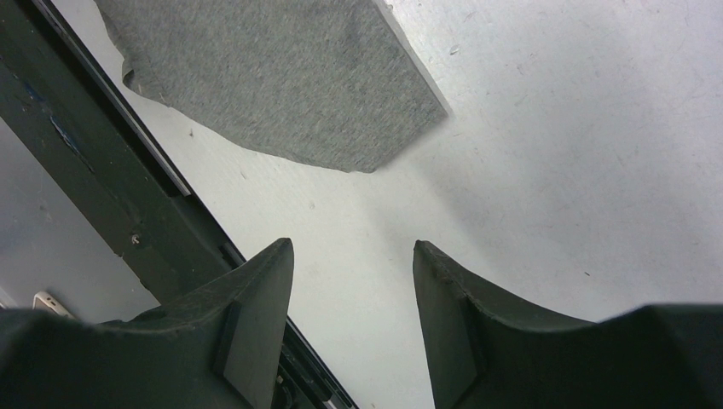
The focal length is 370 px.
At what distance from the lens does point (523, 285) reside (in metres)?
0.21

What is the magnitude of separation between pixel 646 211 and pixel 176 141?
0.984 feet

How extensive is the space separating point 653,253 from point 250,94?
240 millimetres

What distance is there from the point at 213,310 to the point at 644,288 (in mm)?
210

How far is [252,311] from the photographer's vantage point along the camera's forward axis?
0.09 m

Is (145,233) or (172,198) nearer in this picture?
(172,198)

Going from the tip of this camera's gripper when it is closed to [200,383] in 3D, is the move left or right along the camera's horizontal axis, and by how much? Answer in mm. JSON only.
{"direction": "left", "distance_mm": 24}

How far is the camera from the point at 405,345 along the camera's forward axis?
0.904 ft

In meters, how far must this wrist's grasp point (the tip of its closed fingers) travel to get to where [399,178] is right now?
0.08

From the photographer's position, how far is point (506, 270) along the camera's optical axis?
21.5cm

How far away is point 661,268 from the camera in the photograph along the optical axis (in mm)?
181

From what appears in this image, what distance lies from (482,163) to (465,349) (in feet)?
0.44

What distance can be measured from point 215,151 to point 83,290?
344 millimetres

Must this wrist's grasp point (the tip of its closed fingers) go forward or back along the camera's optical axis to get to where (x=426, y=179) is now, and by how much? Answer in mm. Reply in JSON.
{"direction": "forward", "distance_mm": 62}

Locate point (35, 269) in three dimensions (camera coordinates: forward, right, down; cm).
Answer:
(49.6, -43.9, 8.9)

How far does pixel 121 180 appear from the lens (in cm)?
32.9

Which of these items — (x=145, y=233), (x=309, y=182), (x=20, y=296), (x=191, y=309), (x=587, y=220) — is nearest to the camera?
(x=191, y=309)

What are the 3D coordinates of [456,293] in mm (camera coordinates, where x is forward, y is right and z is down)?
(90, 24, 22)

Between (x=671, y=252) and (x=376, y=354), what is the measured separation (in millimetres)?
204

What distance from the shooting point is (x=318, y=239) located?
0.868 feet

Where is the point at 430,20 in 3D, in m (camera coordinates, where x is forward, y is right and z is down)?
(0.175, 0.034, -0.087)

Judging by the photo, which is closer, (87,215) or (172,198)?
(172,198)

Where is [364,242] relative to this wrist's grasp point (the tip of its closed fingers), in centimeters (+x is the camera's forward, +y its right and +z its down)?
(10.0, 0.7, 0.7)

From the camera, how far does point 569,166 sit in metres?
0.18

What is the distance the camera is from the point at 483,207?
0.20m

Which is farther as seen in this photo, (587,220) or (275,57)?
(275,57)

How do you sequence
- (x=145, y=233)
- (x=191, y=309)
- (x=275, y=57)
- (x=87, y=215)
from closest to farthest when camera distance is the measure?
1. (x=191, y=309)
2. (x=275, y=57)
3. (x=145, y=233)
4. (x=87, y=215)
